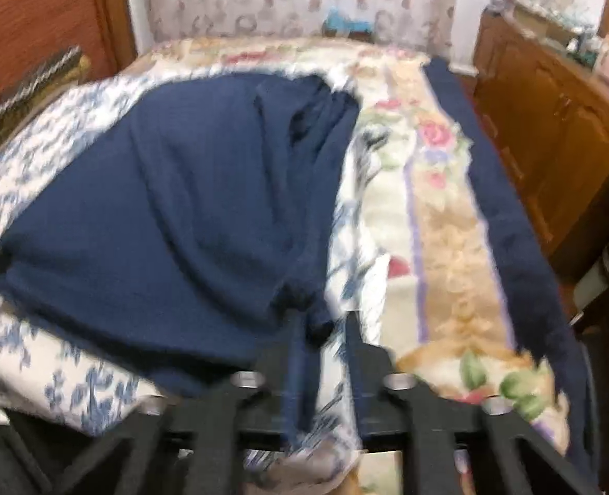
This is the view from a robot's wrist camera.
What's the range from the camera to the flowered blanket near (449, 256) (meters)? 0.531
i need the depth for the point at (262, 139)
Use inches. 10.6
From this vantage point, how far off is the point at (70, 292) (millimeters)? 179
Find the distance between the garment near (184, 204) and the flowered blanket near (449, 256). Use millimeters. 464
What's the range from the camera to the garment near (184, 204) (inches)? 9.0
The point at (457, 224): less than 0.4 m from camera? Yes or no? no
